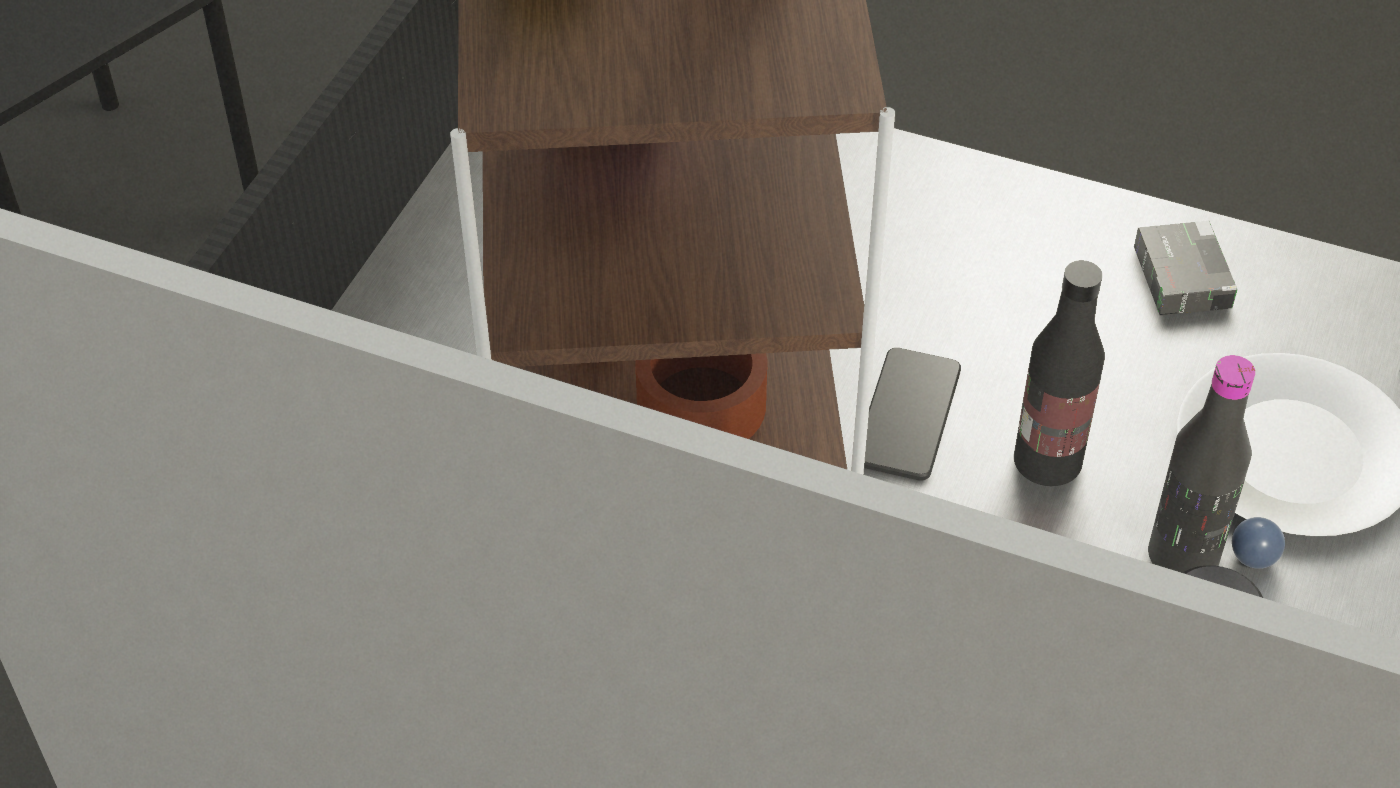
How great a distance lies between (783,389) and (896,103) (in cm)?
192.6

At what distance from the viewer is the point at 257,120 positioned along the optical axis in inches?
136.27

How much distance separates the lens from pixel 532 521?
3.994ft

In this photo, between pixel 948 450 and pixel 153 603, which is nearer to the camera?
pixel 153 603

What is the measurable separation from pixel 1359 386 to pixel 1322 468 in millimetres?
97

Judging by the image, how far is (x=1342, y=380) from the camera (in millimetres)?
1897

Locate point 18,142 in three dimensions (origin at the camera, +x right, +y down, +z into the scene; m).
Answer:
(-1.094, -0.404, 3.428)

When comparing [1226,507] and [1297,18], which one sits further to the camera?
[1297,18]

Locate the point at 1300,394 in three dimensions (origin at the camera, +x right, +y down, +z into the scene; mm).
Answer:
(533, 0, 1897)

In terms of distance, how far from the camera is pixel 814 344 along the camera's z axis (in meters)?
1.418

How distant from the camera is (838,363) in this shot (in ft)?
6.336

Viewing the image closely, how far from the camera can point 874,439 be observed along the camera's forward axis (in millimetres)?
1862

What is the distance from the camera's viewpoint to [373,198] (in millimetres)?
1993

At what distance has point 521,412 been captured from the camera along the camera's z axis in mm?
1145

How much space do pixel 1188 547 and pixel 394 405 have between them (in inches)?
31.44

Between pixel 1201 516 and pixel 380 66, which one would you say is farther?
pixel 380 66

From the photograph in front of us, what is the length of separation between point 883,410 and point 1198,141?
1.718 metres
